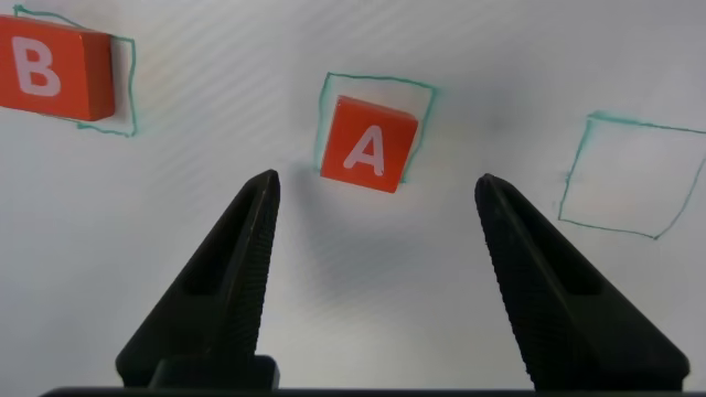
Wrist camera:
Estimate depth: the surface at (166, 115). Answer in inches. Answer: Somewhere near 5.4 inches.
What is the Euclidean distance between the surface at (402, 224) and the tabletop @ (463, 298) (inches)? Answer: About 2.1 inches, straight-line.
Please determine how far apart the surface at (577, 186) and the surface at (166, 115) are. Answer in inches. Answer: The distance is about 6.9 inches.
